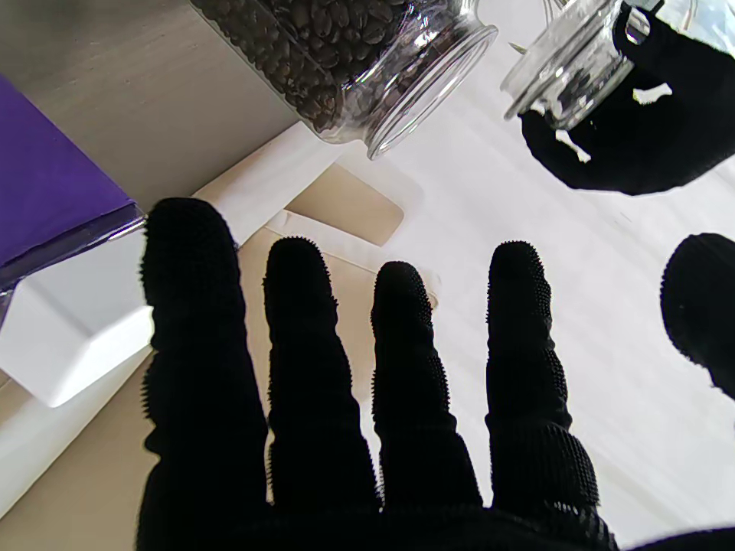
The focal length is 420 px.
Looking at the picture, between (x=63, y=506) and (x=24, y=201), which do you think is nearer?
(x=24, y=201)

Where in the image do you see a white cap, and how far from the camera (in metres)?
[69,321], 0.146 metres

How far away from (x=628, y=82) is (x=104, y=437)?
0.514 meters

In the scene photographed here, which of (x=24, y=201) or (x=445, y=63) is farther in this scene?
(x=445, y=63)

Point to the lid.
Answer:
(567, 68)

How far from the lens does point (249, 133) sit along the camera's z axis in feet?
1.556

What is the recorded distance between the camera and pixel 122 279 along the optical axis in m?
0.162

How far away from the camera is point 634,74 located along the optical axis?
0.799 ft

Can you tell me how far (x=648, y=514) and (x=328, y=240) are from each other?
50.6cm

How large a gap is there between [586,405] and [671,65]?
0.422m

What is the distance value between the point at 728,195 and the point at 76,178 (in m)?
0.944

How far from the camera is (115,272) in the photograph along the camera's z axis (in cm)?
16.2

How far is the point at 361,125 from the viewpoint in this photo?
8.22 inches

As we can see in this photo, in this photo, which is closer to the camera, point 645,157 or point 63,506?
point 645,157

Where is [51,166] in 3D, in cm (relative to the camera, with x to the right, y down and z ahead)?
(-12.0, -4.2, 16.8)

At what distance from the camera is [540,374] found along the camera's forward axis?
10.6 cm

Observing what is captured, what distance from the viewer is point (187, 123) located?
365 millimetres

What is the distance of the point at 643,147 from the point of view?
0.245 meters

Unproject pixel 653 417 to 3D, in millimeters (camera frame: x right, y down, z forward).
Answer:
(377, 187, 523)
